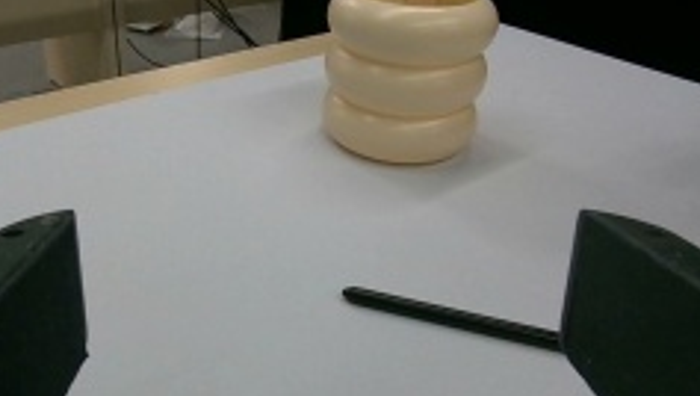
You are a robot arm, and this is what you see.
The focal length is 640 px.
- distance between the spot at (382, 19) and the cup near (409, 69) (cm): 3.3
- the spot at (332, 75) distance from lens (cm): 40.2
